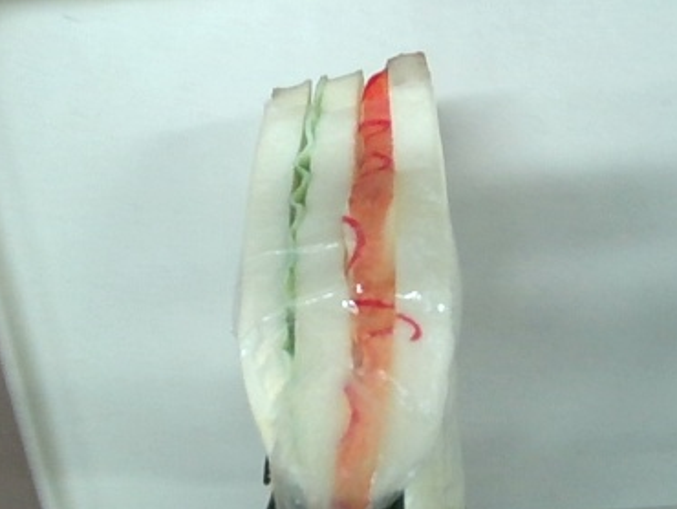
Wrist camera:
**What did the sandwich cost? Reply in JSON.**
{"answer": "can't tell from the photo"}

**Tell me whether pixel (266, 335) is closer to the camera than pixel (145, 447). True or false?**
True.

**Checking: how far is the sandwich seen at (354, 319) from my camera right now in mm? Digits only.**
144

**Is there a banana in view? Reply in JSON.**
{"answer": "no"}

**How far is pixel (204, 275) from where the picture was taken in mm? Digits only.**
301

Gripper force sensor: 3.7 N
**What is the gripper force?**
The gripper force is 3.7 N.

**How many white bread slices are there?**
Three slices

